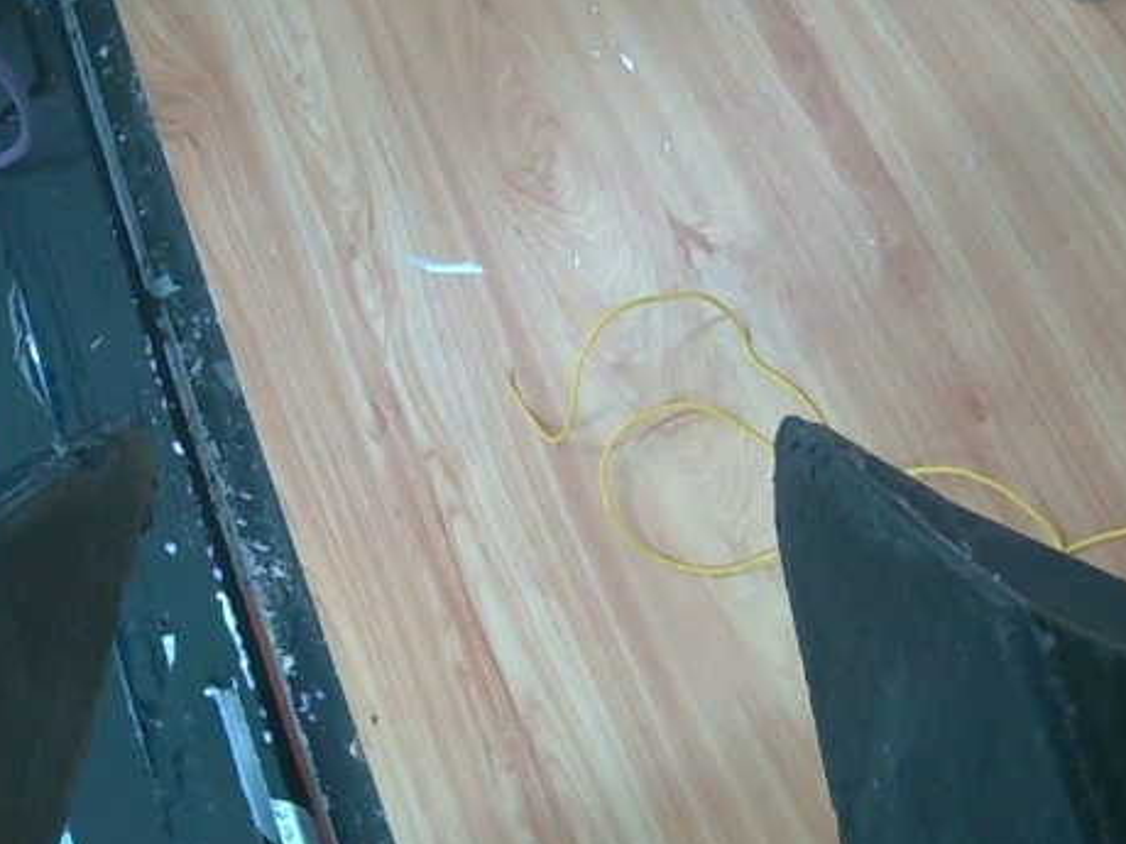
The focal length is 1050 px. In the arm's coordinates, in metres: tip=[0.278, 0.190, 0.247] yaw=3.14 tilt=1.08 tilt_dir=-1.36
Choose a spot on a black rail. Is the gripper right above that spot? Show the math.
Black rail: pixel (199, 475)
Spot straight below the gripper: (740, 475)
Offset right in the picture ≈ -0.239 m
Offset up in the picture ≈ 0.004 m
Picture right, in the arm's axes = (cos(yaw), sin(yaw)) = (cos(3.14), sin(3.14)) = (-1.000, 0.002)
Picture up, in the arm's axes = (-sin(yaw), cos(yaw)) = (-0.002, -1.000)
Move = offset right · picture right + offset up · picture up = -0.239 · (-1.000, 0.002) + 0.004 · (-0.002, -1.000) = (0.239, -0.004) m
Goal = tip + move = (0.278, 0.190) + (0.239, -0.004) = (0.517, 0.186) m
Distance to move = √(0.239² + (-0.004)²) = 0.239 m
Lined up (within 0.02 m)? 0.239 ≥ 0.02, so no
